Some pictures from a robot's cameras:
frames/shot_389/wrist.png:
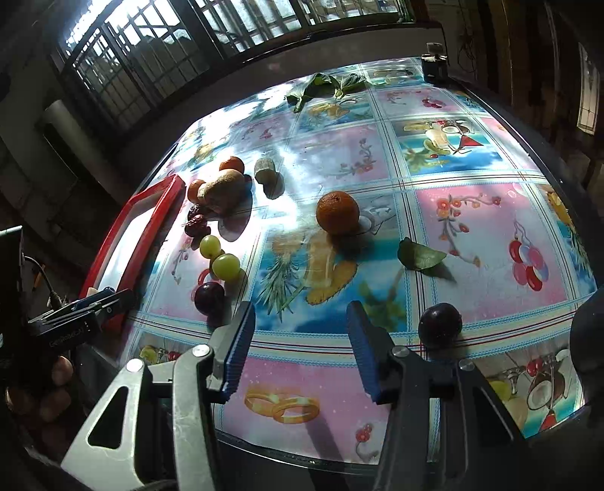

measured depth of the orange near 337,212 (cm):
17.8
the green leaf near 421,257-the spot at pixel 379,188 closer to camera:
green leaf near 421,257
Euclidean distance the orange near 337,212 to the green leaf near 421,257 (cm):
7.3
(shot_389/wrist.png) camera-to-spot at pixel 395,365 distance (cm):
7.1
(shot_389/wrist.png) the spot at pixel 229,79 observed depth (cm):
112.8
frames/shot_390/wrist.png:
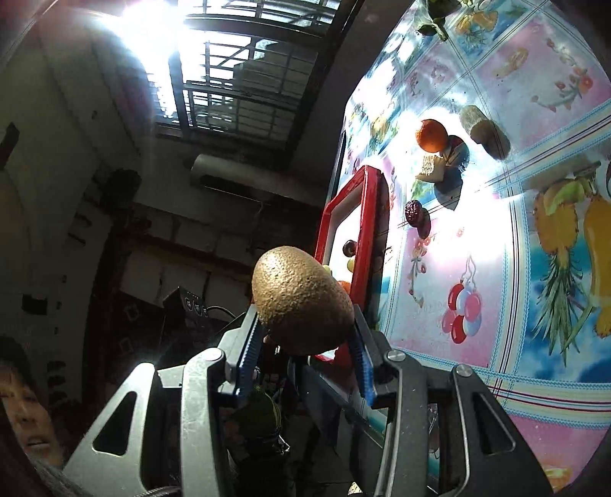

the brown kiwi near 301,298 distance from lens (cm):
9.5
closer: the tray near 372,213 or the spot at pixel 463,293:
spot at pixel 463,293
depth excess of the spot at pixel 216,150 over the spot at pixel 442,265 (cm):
191.5
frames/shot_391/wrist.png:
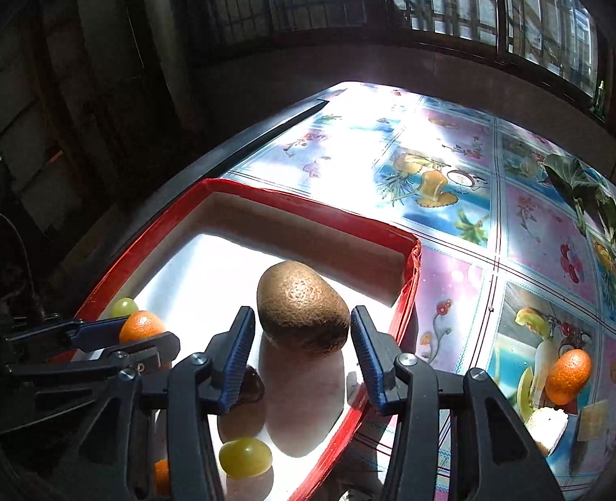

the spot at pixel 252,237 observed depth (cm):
20.1
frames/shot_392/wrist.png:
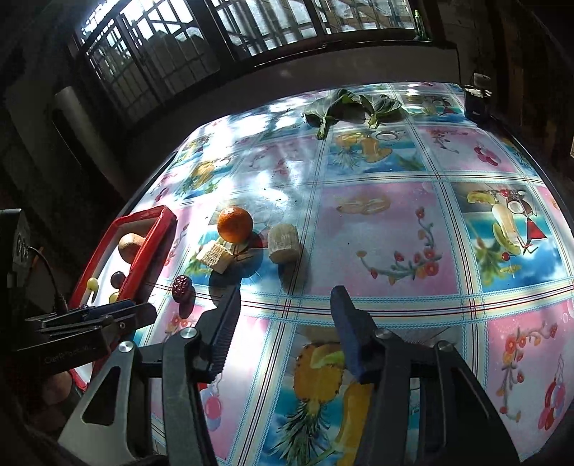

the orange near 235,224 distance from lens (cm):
21.0
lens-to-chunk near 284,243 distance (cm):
17.9
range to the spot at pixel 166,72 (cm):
119.7
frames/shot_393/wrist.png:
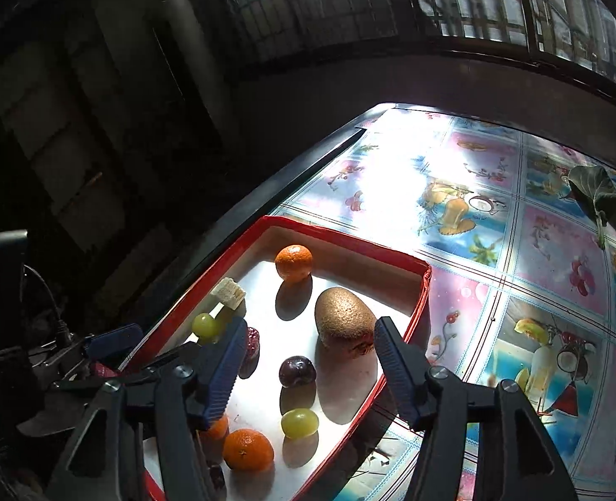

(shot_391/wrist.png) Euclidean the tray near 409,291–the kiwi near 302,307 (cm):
5.8
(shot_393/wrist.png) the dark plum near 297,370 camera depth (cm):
17.2
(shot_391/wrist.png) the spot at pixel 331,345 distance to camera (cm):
11.0
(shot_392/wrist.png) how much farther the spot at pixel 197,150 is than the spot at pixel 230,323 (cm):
42.1
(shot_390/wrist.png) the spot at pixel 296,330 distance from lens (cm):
9.3
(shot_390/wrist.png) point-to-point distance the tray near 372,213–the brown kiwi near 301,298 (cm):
25.1
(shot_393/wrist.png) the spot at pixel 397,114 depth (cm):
47.9
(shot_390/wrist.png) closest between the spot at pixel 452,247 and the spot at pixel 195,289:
spot at pixel 452,247
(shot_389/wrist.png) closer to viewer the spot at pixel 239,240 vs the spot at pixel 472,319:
spot at pixel 472,319
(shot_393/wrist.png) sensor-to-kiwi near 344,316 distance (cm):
16.9
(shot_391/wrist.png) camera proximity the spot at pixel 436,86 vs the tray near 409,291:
tray near 409,291
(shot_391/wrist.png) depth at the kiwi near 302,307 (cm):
11.1
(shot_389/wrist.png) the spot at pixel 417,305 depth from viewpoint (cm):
13.8
